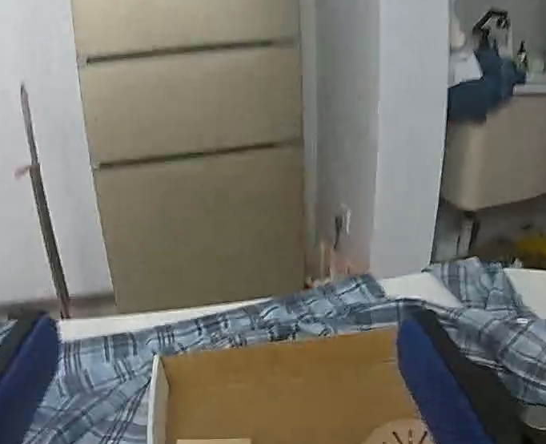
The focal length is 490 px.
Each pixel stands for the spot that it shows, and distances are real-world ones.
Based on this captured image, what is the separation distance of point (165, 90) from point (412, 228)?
0.899 metres

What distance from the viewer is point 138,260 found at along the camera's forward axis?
122.2cm

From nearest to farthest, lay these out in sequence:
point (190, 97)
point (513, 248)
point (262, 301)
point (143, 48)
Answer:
point (262, 301) → point (143, 48) → point (190, 97) → point (513, 248)

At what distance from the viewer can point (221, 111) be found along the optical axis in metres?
1.133

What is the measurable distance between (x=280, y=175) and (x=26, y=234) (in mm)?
987

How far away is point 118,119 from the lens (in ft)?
3.510

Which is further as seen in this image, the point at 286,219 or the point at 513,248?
the point at 513,248

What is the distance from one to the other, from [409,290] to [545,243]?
2008 millimetres

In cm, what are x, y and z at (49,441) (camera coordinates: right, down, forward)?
(-17.2, 17.8, 33.5)

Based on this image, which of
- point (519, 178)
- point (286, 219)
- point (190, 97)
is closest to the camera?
point (190, 97)

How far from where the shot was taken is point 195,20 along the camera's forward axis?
1.029m

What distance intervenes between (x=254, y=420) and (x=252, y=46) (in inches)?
35.57

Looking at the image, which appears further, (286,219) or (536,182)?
(536,182)

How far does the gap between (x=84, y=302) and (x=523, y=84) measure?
67.60 inches

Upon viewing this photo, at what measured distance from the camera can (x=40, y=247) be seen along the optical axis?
1.640 m

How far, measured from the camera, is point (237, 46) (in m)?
1.081

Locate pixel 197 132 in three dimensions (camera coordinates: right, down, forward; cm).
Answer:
(-17.7, -20.9, 113.6)

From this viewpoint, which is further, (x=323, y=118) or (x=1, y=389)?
(x=323, y=118)

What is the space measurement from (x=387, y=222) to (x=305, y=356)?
112.4 centimetres

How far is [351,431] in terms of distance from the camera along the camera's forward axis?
379 millimetres

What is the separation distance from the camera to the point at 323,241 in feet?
6.216

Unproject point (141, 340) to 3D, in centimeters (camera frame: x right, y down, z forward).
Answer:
(-13.4, 12.4, 48.8)

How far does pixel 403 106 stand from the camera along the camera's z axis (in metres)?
1.360
